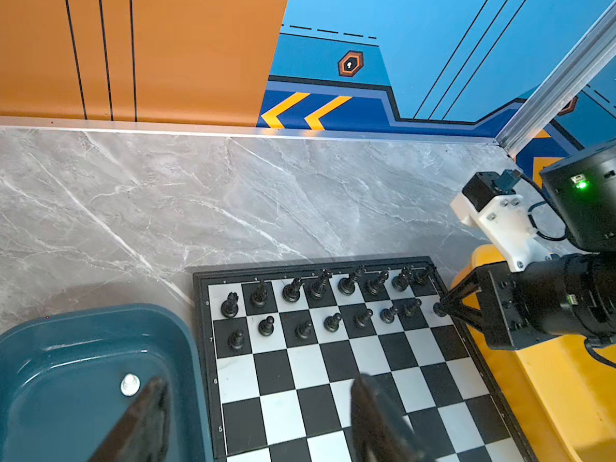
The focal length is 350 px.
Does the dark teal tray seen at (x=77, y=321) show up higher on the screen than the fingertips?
Yes.
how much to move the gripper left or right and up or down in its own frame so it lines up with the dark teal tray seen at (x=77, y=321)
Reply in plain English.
To center the dark teal tray seen at (x=77, y=321) on the tool axis, the gripper moves 0.147 m to the left and 0.126 m down.
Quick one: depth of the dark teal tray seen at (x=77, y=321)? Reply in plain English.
The distance from the camera to the dark teal tray seen at (x=77, y=321) is 0.284 m.
